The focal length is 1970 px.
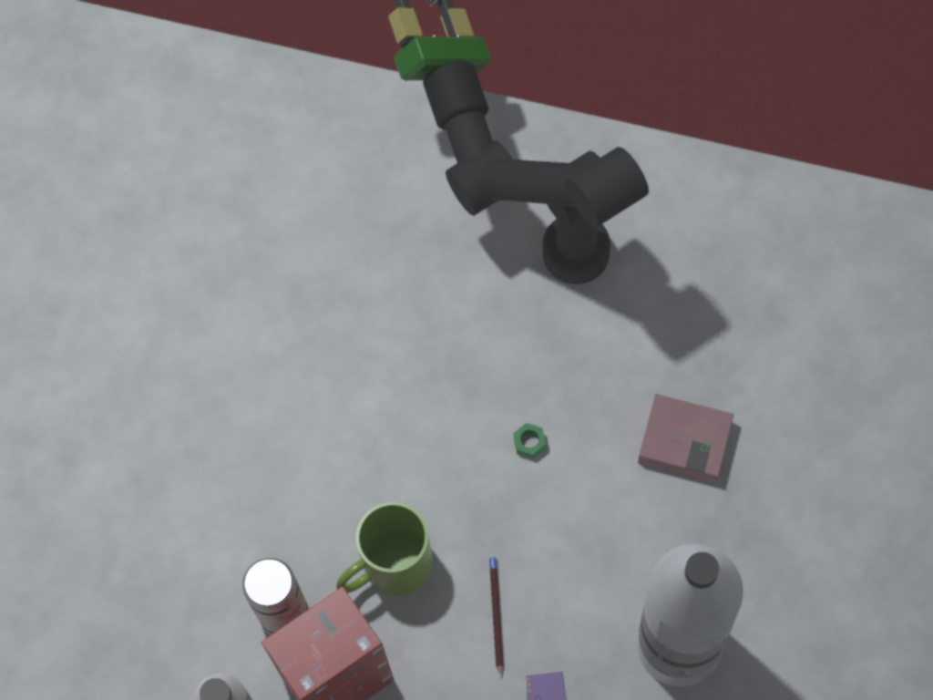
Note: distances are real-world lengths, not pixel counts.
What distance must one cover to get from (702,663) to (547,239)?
516mm

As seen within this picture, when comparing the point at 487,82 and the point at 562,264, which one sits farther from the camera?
the point at 487,82

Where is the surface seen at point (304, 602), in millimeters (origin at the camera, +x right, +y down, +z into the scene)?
(-167, 260, 2036)

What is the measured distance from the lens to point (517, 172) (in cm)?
203.6

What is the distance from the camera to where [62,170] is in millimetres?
2275

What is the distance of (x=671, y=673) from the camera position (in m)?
1.983

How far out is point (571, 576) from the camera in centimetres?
208.2

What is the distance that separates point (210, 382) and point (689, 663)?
62.0cm

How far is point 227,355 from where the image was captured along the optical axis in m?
2.186

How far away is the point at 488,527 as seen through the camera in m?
2.104

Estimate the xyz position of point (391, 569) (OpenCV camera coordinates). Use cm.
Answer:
(-7.6, 22.1, 199.2)

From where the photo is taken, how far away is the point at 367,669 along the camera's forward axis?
1934 millimetres

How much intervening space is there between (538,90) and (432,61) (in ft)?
4.039

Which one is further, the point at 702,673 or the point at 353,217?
the point at 353,217

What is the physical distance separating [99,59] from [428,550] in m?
0.739

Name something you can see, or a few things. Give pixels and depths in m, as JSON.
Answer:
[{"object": "can", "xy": [273, 593], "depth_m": 1.948}, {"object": "nut", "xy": [524, 432], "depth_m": 2.128}]

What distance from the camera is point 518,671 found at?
2048mm

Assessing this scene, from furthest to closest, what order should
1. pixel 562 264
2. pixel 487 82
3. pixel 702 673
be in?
pixel 487 82
pixel 562 264
pixel 702 673
